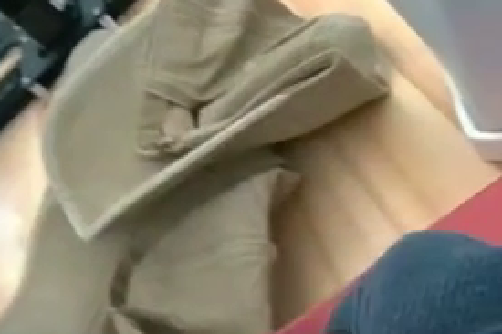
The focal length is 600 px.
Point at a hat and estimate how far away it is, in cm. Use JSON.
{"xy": [152, 99], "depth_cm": 38.8}
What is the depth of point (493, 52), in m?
0.198
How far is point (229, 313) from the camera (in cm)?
28.5
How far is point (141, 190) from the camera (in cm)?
29.7
